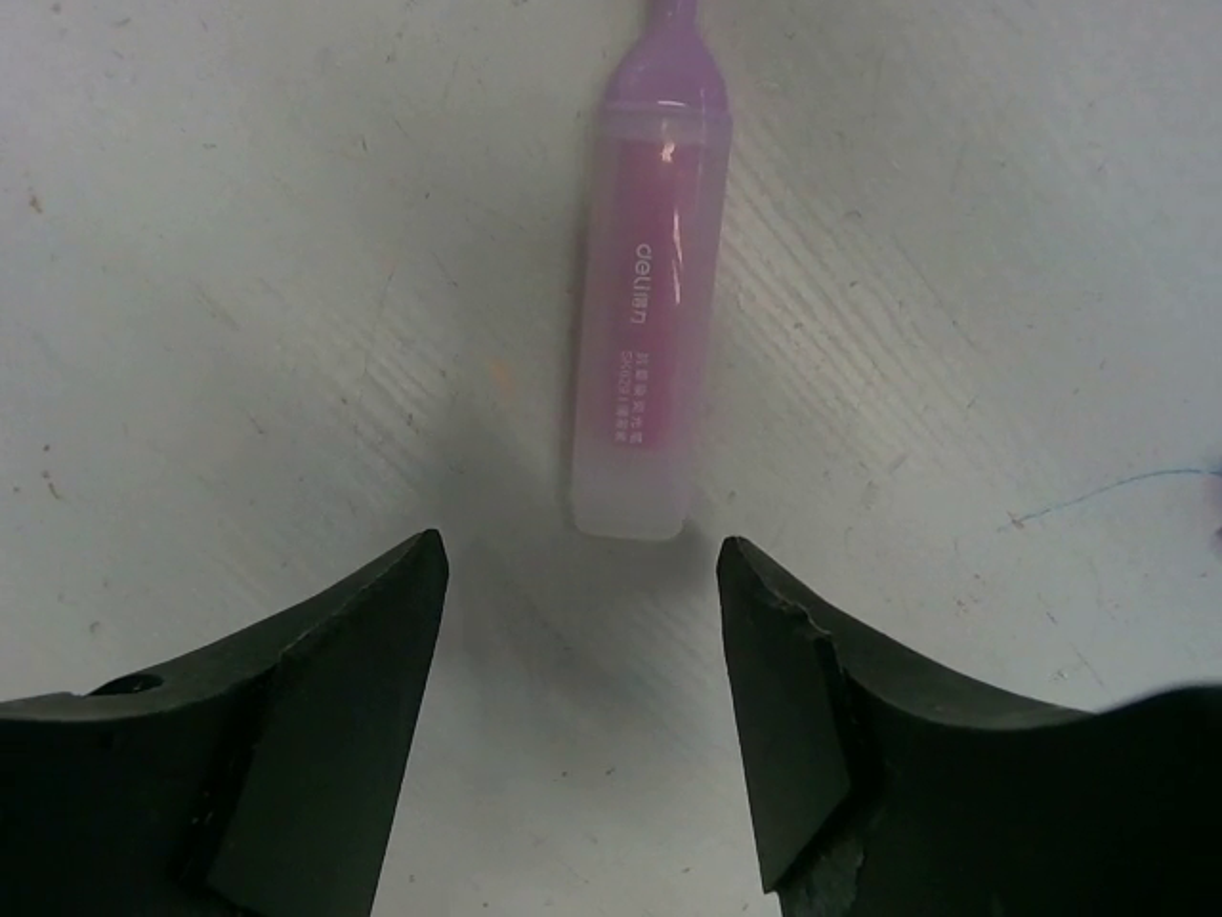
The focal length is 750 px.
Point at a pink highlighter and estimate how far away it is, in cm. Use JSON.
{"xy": [663, 119], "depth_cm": 12.5}
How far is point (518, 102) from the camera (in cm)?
13.5
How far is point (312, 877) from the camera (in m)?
0.087
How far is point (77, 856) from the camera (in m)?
0.053
